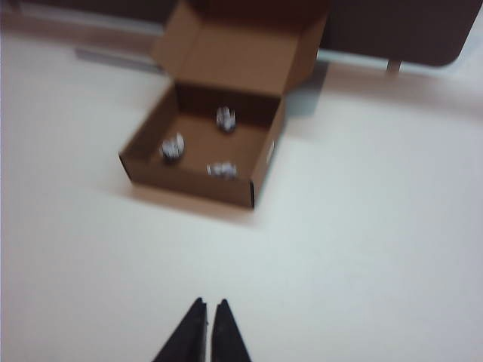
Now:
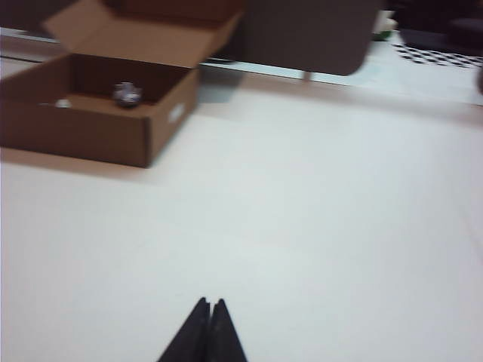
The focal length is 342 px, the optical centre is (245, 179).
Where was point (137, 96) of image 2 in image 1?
[234, 119]
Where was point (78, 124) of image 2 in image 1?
[200, 180]
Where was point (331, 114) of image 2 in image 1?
[417, 124]
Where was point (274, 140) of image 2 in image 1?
[357, 168]
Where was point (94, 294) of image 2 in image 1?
hidden
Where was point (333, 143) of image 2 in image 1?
[415, 169]
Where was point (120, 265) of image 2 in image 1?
[246, 308]
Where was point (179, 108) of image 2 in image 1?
[273, 142]
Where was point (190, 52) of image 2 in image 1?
[278, 70]
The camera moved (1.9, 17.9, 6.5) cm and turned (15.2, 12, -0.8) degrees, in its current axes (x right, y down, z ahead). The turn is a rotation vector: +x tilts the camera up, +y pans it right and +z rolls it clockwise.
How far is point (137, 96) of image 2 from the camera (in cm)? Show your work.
Match in image 1: (234, 119)
Lens distortion: small
With the camera's turn undone = (234, 119) rotated by (-15.2, -12, 0.8) degrees = (161, 210)
Shift in y = 210 - 96 = 114 px
Pixels from centre = 210 - 179 = 31 px
Depth = (focal length × move down - pixels from centre × move ahead) / shift = (342 × 17.9 - 31 × 6.5) / 114 = (6121.8 - 201.5) / 114 = 5920.3 / 114 = 51.9 cm
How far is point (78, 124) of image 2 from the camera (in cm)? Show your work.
Match in image 1: (200, 180)
Lens distortion: small
With the camera's turn undone = (200, 180) rotated by (-15.2, -12, 0.8) degrees = (120, 275)
Shift in y = 275 - 124 = 151 px
Pixels from centre = 275 - 179 = 96 px
Depth = (focal length × move down - pixels from centre × move ahead) / shift = (342 × 17.9 - 96 × 6.5) / 151 = (6121.8 - 624) / 151 = 5497.8 / 151 = 36.4 cm
